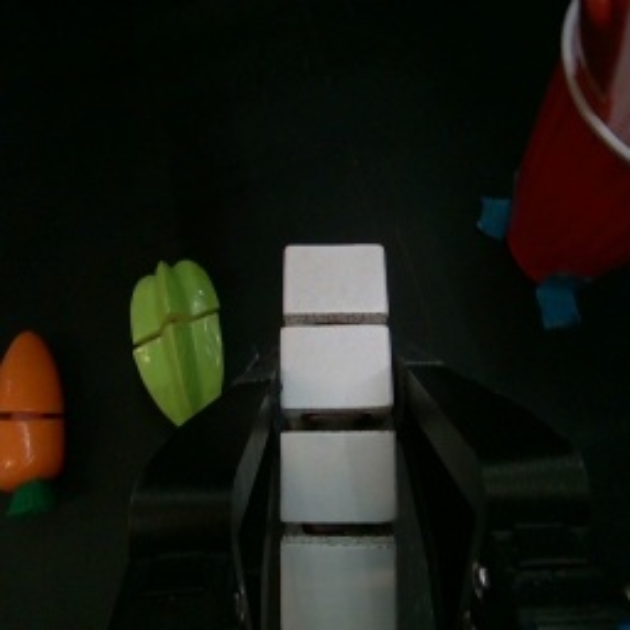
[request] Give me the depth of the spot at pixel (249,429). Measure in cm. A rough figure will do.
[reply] Around 9 centimeters
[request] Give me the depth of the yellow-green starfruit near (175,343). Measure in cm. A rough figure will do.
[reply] Around 20 centimeters
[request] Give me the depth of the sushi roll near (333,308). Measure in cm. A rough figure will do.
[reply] Around 12 centimeters
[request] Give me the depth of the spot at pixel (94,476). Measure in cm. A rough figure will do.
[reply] Around 21 centimeters
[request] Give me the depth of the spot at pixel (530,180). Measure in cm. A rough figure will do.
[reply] Around 22 centimeters
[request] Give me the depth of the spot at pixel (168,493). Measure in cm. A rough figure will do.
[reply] Around 7 centimeters
